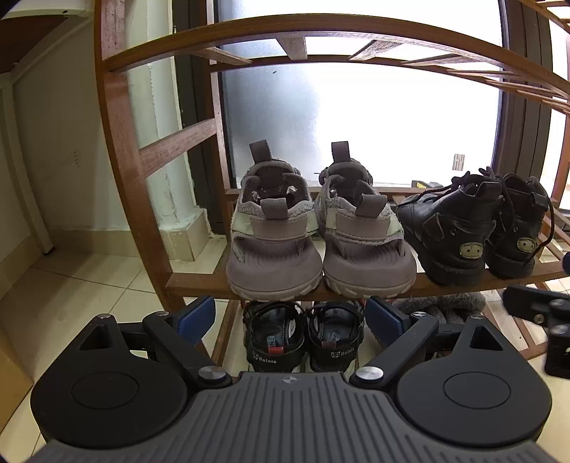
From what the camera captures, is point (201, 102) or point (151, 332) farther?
point (201, 102)

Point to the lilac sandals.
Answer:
(361, 228)

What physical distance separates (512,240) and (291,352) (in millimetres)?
274

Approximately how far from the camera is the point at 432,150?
23.88 inches

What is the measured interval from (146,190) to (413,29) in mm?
217

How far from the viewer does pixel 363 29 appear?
10.9 cm

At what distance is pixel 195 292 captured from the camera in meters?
0.22

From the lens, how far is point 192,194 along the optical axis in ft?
2.29

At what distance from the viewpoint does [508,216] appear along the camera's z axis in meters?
0.19

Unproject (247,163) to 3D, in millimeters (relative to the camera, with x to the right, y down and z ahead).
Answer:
(-117, -186, 688)

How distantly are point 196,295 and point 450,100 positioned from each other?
694 millimetres

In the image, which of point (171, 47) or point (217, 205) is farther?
point (217, 205)

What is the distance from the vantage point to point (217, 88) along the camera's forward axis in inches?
13.02

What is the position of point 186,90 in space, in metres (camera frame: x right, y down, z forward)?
(-0.259, -0.352, 0.554)

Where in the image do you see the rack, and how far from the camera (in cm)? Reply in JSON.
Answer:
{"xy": [200, 280], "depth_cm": 22.9}

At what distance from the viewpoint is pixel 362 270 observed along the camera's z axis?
0.19 metres

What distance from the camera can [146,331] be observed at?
83 millimetres

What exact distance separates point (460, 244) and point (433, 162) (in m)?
0.52

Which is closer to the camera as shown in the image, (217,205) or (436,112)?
(436,112)
